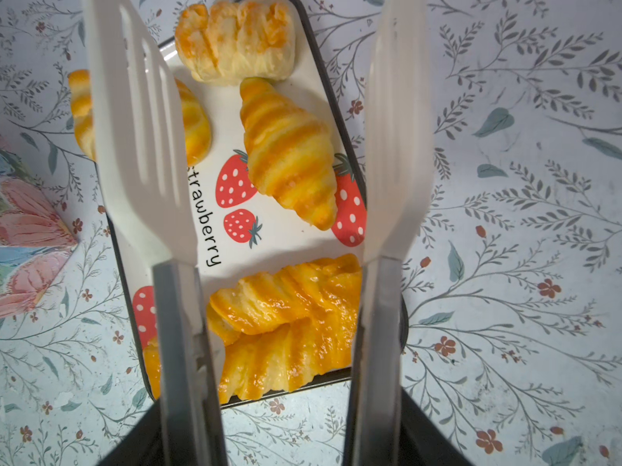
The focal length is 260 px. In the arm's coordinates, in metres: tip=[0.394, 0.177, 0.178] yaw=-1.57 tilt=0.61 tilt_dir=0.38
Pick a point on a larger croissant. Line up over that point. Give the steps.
Larger croissant: pixel (315, 288)
Spot straight below the gripper: (320, 306)
Gap right in the picture ~ -0.003 m
Gap up in the picture ~ 0.013 m
Picture right, in the arm's axes = (cos(yaw), sin(yaw)) = (cos(-1.57), sin(-1.57)) = (0.001, -1.000)
Picture up, in the arm's axes = (-sin(yaw), cos(yaw)) = (1.000, 0.001)
Move = gap right * picture right + gap up * picture up = -0.003 * (0.001, -1.000) + 0.013 * (1.000, 0.001) = (0.013, 0.003) m
Goal = tip + move = (0.394, 0.177) + (0.013, 0.003) = (0.407, 0.180) m
Length of the move = sqrt(0.013**2 + 0.003**2) = 0.013 m
Already lined up (within 0.02 m)? 0.013 < 0.02, so yes
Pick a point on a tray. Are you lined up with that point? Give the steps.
Tray: pixel (286, 241)
Spot straight below the gripper: (320, 306)
Gap right in the picture ~ -0.036 m
Gap up in the picture ~ 0.051 m
Picture right, in the arm's axes = (cos(yaw), sin(yaw)) = (cos(-1.57), sin(-1.57)) = (0.001, -1.000)
Picture up, in the arm's axes = (-sin(yaw), cos(yaw)) = (1.000, 0.001)
Move = gap right * picture right + gap up * picture up = -0.036 * (0.001, -1.000) + 0.051 * (1.000, 0.001) = (0.051, 0.036) m
Goal = tip + move = (0.394, 0.177) + (0.051, 0.036) = (0.445, 0.213) m
Length of the move = sqrt(0.051**2 + 0.036**2) = 0.062 m
Lined up (within 0.02 m)? 0.062 >= 0.02, so no
